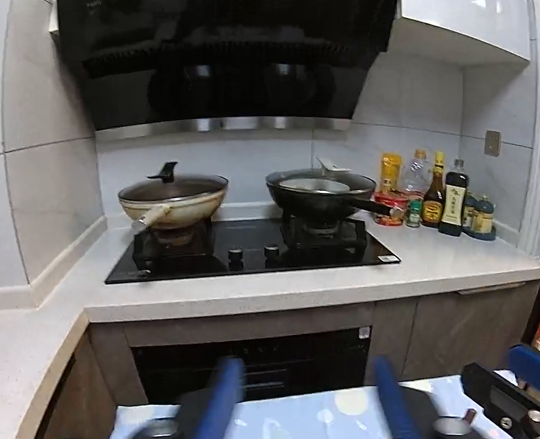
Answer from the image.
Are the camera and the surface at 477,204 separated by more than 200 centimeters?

Nope.

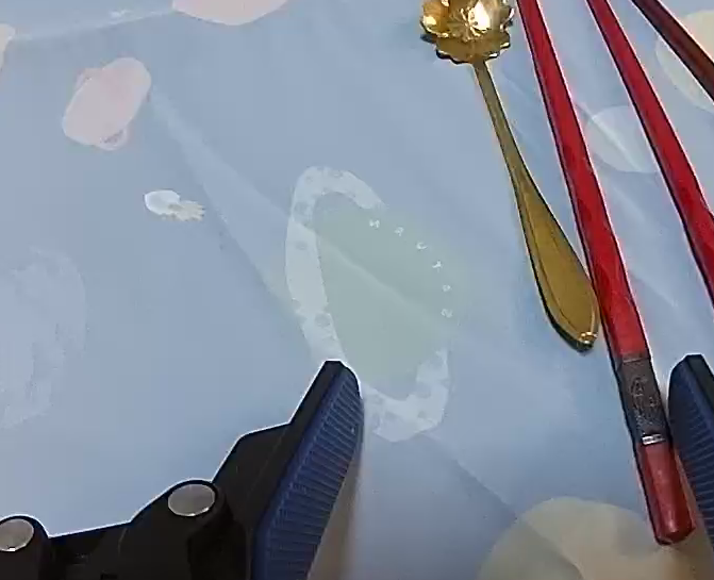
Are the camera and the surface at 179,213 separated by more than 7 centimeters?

Yep.

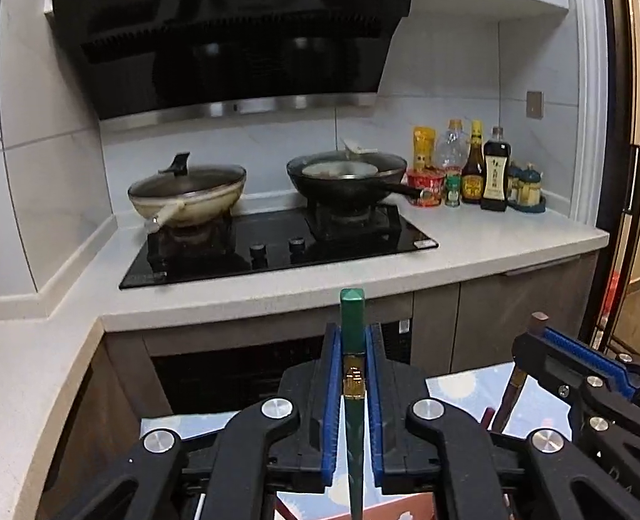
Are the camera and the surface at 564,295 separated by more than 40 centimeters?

Yep.

